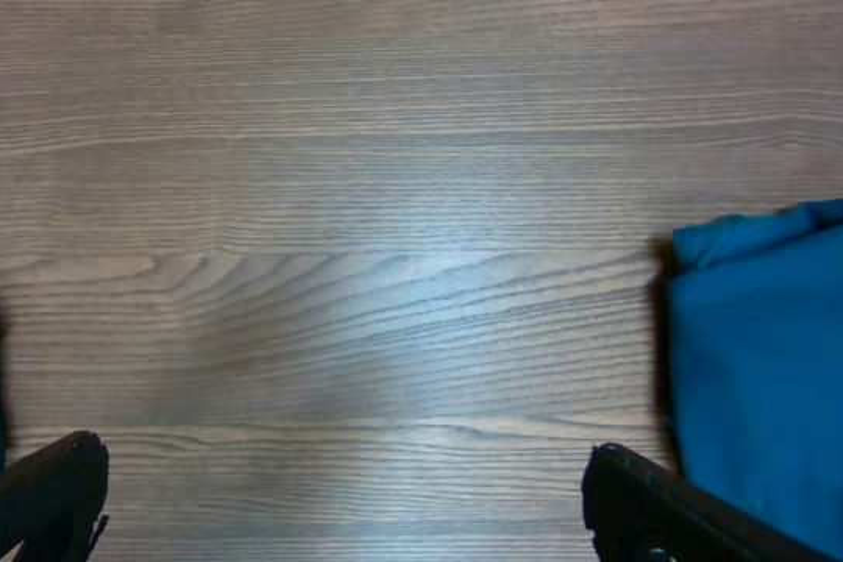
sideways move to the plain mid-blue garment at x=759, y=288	11 in to the right
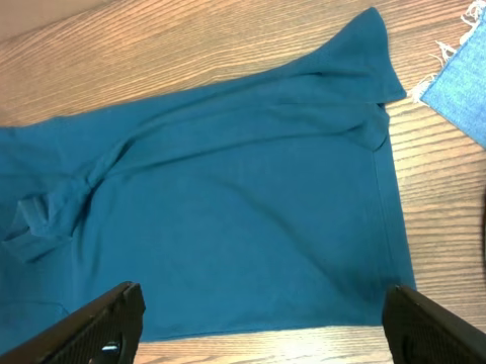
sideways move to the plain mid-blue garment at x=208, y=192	3 in to the left
